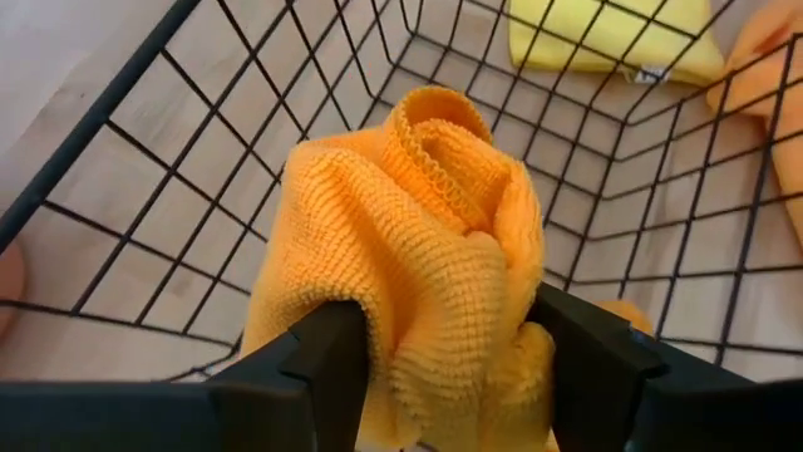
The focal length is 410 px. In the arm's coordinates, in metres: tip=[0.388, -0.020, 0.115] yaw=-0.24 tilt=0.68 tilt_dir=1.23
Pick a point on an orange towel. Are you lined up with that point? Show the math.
Orange towel: pixel (427, 251)
Going straight down, the gripper lands at: (442, 301)
Gap right in the picture ≈ -0.008 m
Gap up in the picture ≈ 0.005 m
Picture right, in the arm's axes = (cos(yaw), sin(yaw)) = (cos(-0.24), sin(-0.24)) = (0.971, -0.238)
Picture up, in the arm's axes = (-sin(yaw), cos(yaw)) = (0.238, 0.971)
Move = gap right * picture right + gap up * picture up = -0.008 * (0.971, -0.238) + 0.005 * (0.238, 0.971) = (-0.007, 0.007) m
New position = tip + move = (0.388, -0.020) + (-0.007, 0.007) = (0.381, -0.013) m
Length of the move = sqrt((-0.007)^2 + 0.007^2) = 0.010 m
Lined up (within 0.02 m)? 0.010 < 0.02, so yes
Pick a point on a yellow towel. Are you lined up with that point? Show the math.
Yellow towel: pixel (616, 30)
Going straight down, the gripper lands at: (442, 301)
Gap right in the picture ≈ 0.139 m
Gap up in the picture ≈ 0.197 m
Picture right, in the arm's axes = (cos(yaw), sin(yaw)) = (cos(-0.24), sin(-0.24)) = (0.971, -0.238)
Picture up, in the arm's axes = (-sin(yaw), cos(yaw)) = (0.238, 0.971)
Move = gap right * picture right + gap up * picture up = 0.139 * (0.971, -0.238) + 0.197 * (0.238, 0.971) = (0.182, 0.158) m
New position = tip + move = (0.388, -0.020) + (0.182, 0.158) = (0.570, 0.138) m
Length of the move = sqrt(0.182^2 + 0.158^2) = 0.241 m
Lined up (within 0.02 m)? 0.241 >= 0.02, so no
